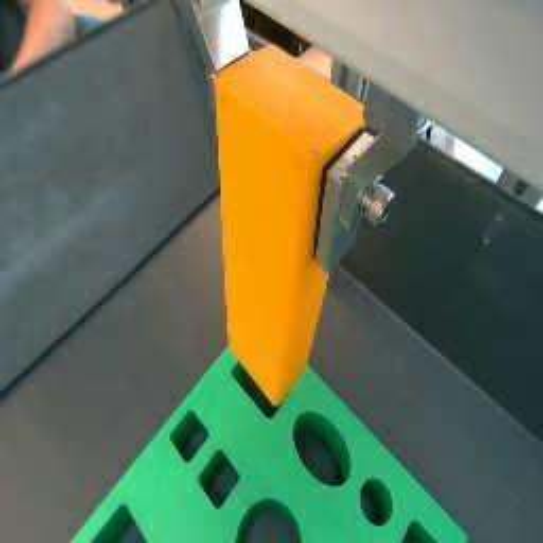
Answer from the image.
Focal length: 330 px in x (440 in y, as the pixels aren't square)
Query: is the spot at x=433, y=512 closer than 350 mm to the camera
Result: yes
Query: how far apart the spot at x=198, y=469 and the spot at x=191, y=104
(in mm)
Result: 366 mm
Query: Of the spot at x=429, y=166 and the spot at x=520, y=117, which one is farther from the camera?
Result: the spot at x=429, y=166
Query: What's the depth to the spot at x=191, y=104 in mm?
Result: 474 mm
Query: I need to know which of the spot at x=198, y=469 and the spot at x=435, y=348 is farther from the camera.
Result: the spot at x=435, y=348
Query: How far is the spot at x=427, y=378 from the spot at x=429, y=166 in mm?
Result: 172 mm
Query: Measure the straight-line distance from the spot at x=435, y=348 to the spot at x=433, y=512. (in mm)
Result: 149 mm
